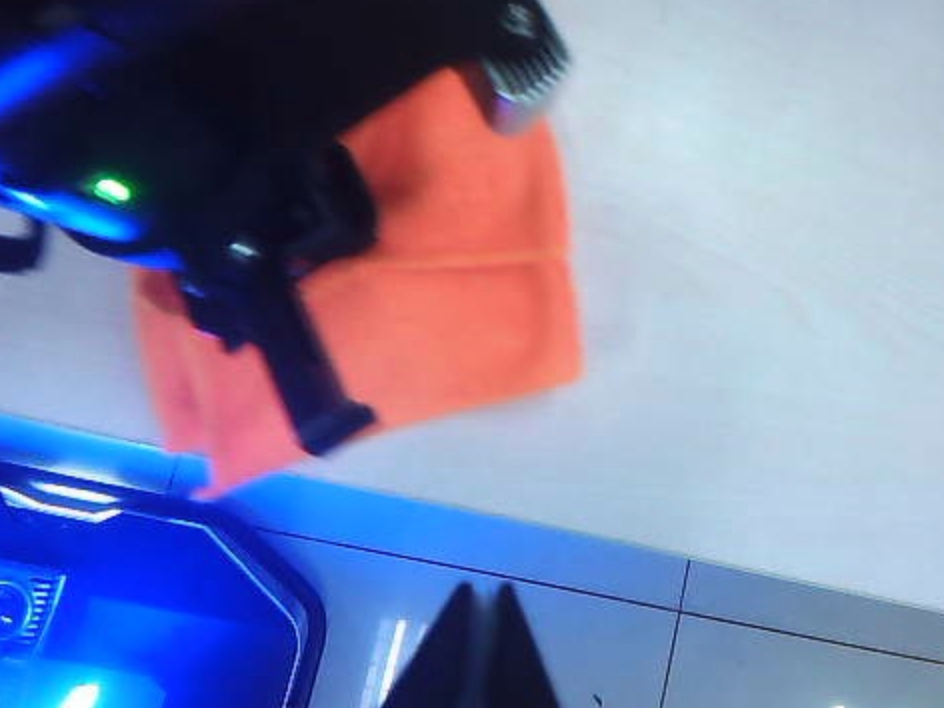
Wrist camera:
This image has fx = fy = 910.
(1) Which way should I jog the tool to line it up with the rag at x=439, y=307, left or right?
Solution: left
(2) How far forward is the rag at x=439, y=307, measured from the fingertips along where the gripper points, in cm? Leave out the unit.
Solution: 20.9
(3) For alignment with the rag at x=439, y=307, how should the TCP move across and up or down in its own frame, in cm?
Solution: 4.3 to the left and 11.3 down
